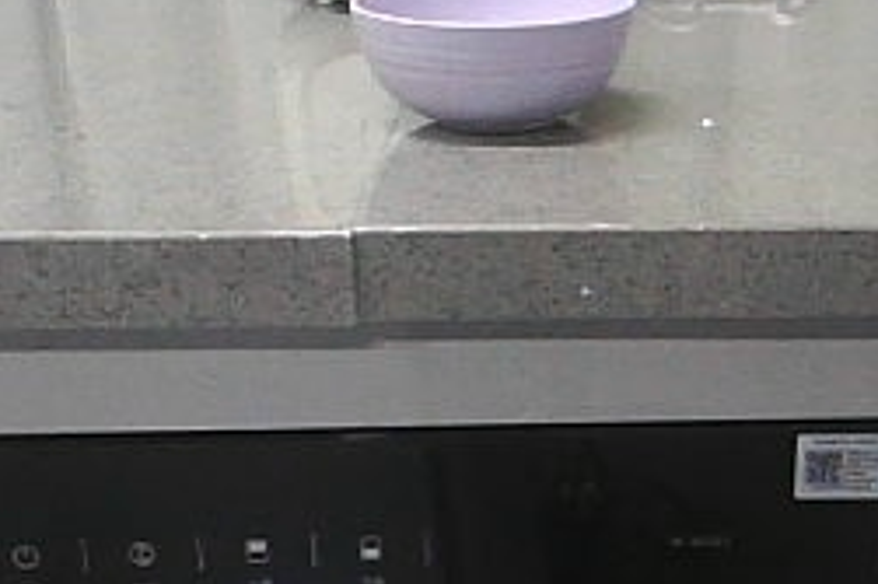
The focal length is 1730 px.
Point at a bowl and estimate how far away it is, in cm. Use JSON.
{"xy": [512, 50], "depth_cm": 76.1}
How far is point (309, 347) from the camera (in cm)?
69.4
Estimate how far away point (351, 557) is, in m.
0.73
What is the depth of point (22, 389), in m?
0.70
